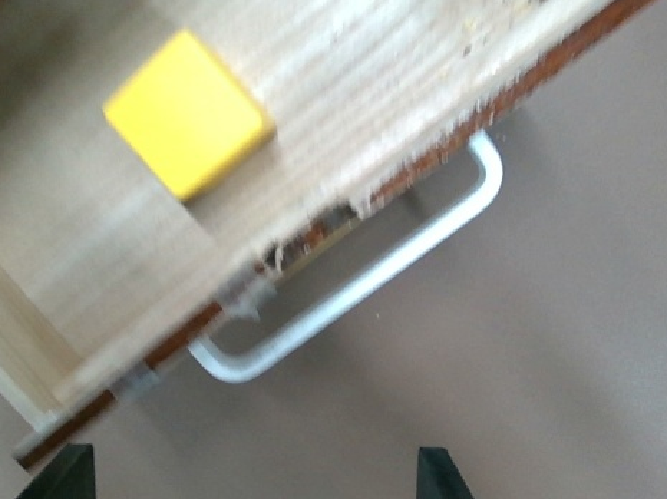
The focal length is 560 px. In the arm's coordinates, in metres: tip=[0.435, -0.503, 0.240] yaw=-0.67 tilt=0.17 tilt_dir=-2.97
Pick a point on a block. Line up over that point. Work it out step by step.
Block: at (188, 113)
Where the gripper would land: (294, 337)
Gap right in the picture ~ -0.038 m
Gap up in the picture ~ 0.104 m
Picture right, in the arm's axes = (cos(yaw), sin(yaw)) = (cos(-0.67), sin(-0.67)) = (0.784, -0.621)
Picture up, in the arm's axes = (-sin(yaw), cos(yaw)) = (0.621, 0.784)
Move = gap right * picture right + gap up * picture up = -0.038 * (0.784, -0.621) + 0.104 * (0.621, 0.784) = (0.035, 0.105) m
New position = tip + move = (0.435, -0.503) + (0.035, 0.105) = (0.470, -0.398) m
Distance to move = sqrt(0.035**2 + 0.105**2) = 0.111 m
Lined up already (within 0.02 m)? 0.111 >= 0.02, so no
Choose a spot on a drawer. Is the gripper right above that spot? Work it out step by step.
Drawer: at (16, 263)
Where the gripper would land: (294, 337)
Gap right in the picture ~ -0.149 m
Gap up in the picture ~ 0.031 m
Picture right, in the arm's axes = (cos(yaw), sin(yaw)) = (cos(-0.67), sin(-0.67)) = (0.784, -0.621)
Picture up, in the arm's axes = (-sin(yaw), cos(yaw)) = (0.621, 0.784)
Move = gap right * picture right + gap up * picture up = -0.149 * (0.784, -0.621) + 0.031 * (0.621, 0.784) = (-0.098, 0.117) m
New position = tip + move = (0.435, -0.503) + (-0.098, 0.117) = (0.337, -0.386) m
Distance to move = sqrt((-0.098)**2 + 0.117**2) = 0.153 m
Lined up (within 0.02 m)? 0.153 >= 0.02, so no
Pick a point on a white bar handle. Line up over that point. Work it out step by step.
White bar handle: at (373, 281)
Where the gripper would land: (294, 337)
Gap right in the picture ~ 0.037 m
Gap up in the picture ~ 0.027 m
Picture right, in the arm's axes = (cos(yaw), sin(yaw)) = (cos(-0.67), sin(-0.67)) = (0.784, -0.621)
Picture up, in the arm's axes = (-sin(yaw), cos(yaw)) = (0.621, 0.784)
Move = gap right * picture right + gap up * picture up = 0.037 * (0.784, -0.621) + 0.027 * (0.621, 0.784) = (0.046, -0.002) m
New position = tip + move = (0.435, -0.503) + (0.046, -0.002) = (0.481, -0.505) m
Distance to move = sqrt(0.046**2 + (-0.002)**2) = 0.046 m
Lined up already (within 0.02 m)? 0.046 >= 0.02, so no
